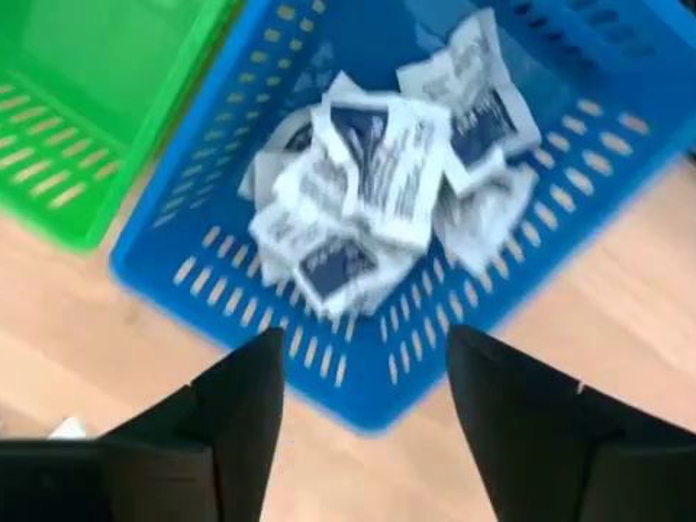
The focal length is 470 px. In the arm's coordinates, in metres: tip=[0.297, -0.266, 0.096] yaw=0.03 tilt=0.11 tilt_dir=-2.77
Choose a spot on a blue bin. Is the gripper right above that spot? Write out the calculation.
Blue bin: at (666, 65)
Where the gripper would land: (367, 250)
Error right in the picture ~ 0.076 m
Error up in the picture ~ 0.060 m
Picture right, in the arm's axes = (cos(yaw), sin(yaw)) = (cos(0.03), sin(0.03)) = (1.000, 0.030)
Picture up, in the arm's axes = (-sin(yaw), cos(yaw)) = (-0.030, 1.000)
Move = error right * picture right + error up * picture up = 0.076 * (1.000, 0.030) + 0.060 * (-0.030, 1.000) = (0.074, 0.062) m
New position = tip + move = (0.297, -0.266) + (0.074, 0.062) = (0.371, -0.204) m
Distance to move = sqrt(0.074**2 + 0.062**2) = 0.097 m
Lined up (within 0.02 m)? 0.097 >= 0.02, so no
